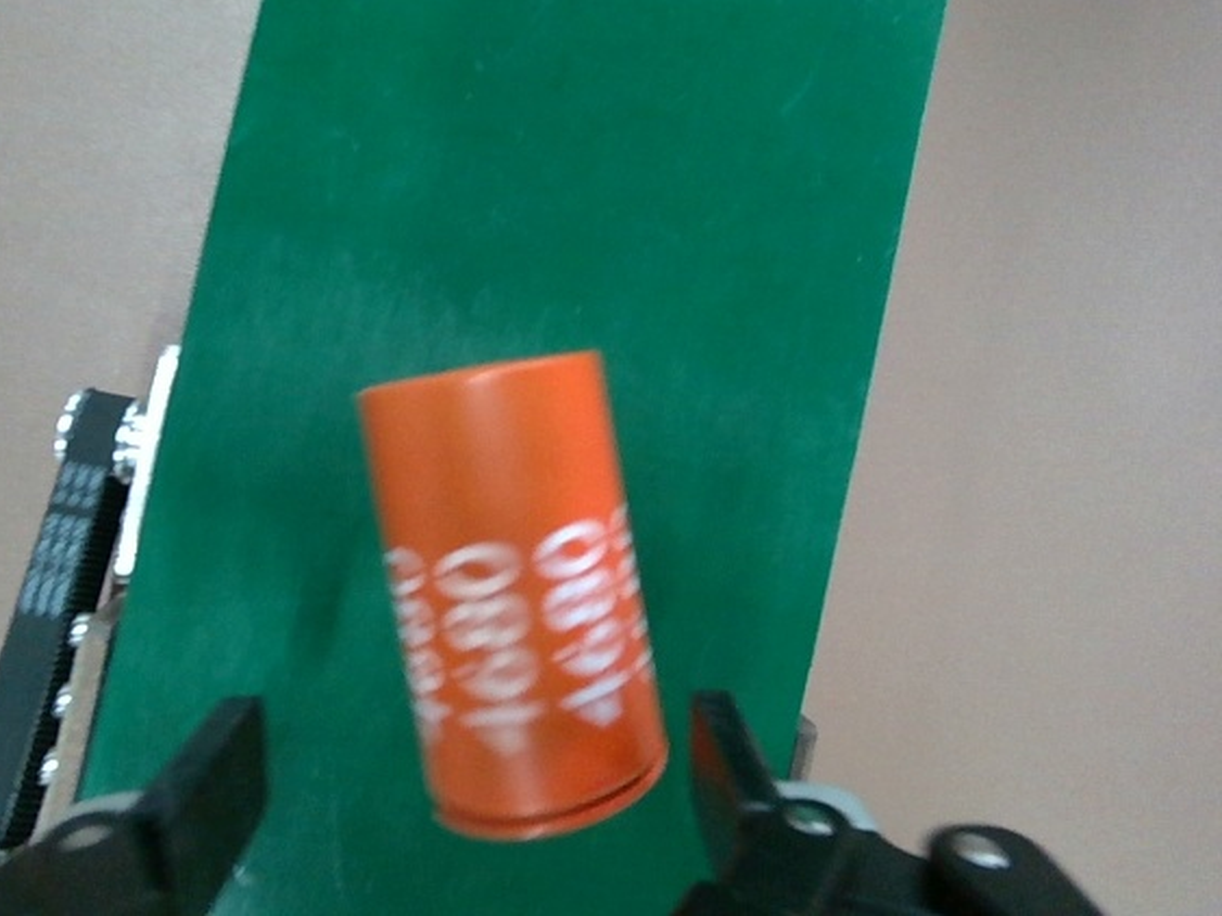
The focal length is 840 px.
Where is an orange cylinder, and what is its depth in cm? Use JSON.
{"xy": [491, 459], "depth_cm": 12.0}
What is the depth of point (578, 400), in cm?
12.8
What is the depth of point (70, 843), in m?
0.10
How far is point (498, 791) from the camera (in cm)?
12.4
